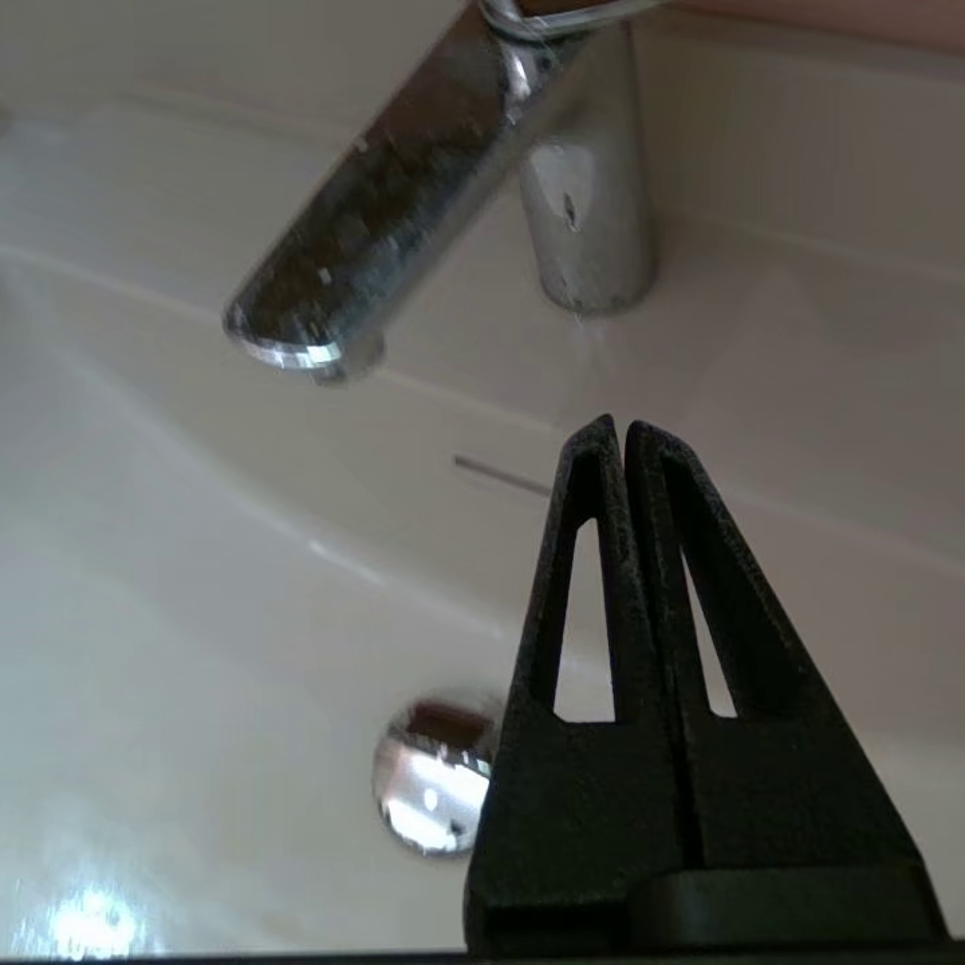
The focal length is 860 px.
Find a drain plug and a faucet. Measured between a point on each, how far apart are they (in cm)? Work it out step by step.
Drain plug: at (429, 771), depth ≈ 36.2 cm
Faucet: at (401, 203), depth ≈ 23.6 cm
Difference in the image plane ≈ 19.9 cm
Depth difference = 36.2 − 23.6 = 12.6 cm
Distance = √(difference in the image plane² + depth difference²) = √(19.9² + 12.6²) = 23.6 cm
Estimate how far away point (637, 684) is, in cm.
8.6
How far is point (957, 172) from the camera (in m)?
0.273
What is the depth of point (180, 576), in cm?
43.0
